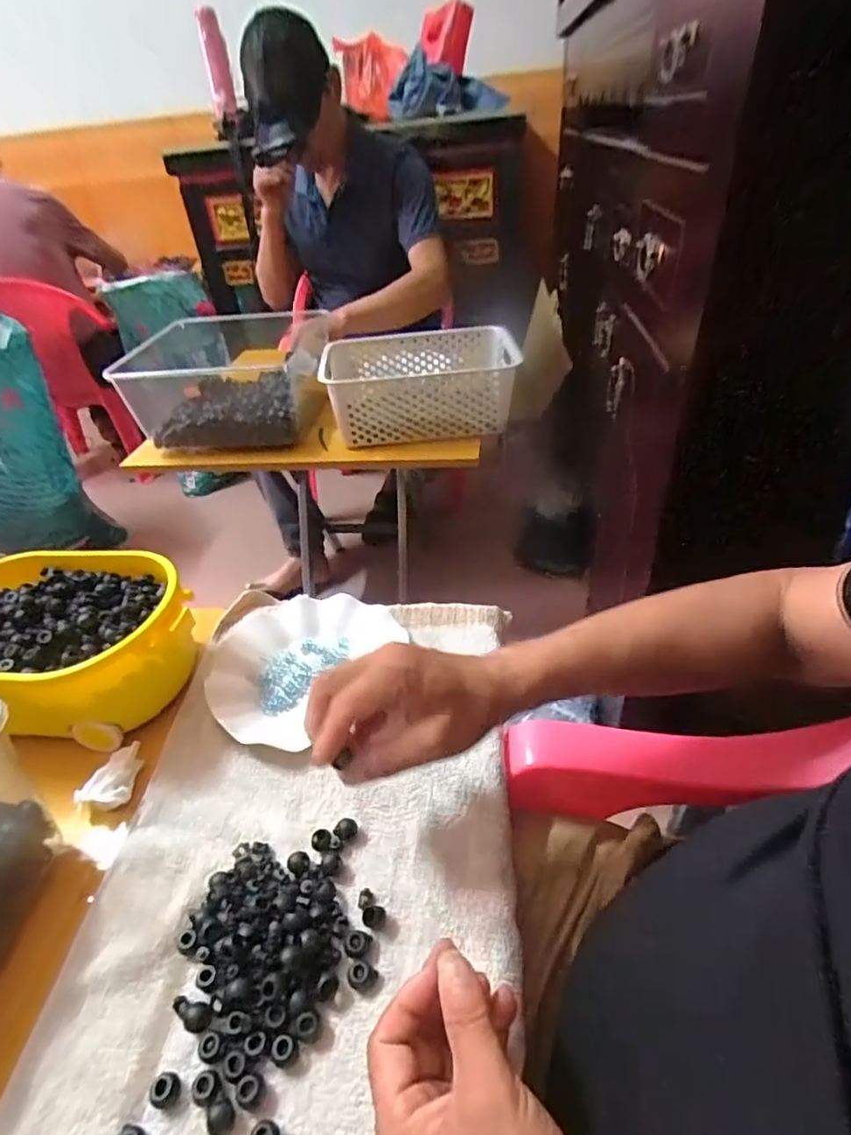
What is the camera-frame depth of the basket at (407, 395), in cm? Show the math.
Edges: (318, 379), (522, 360)
Actual span across the line of sight ≈ 34.2 cm
Span in pixels = √((522 − 318)² + (379 − 360)²) = 205 px
Focal length ≈ 570 px
Distance from the camera = focal length × actual span / span in pixels = 570 × 34.2 / 205 = 95.1 cm
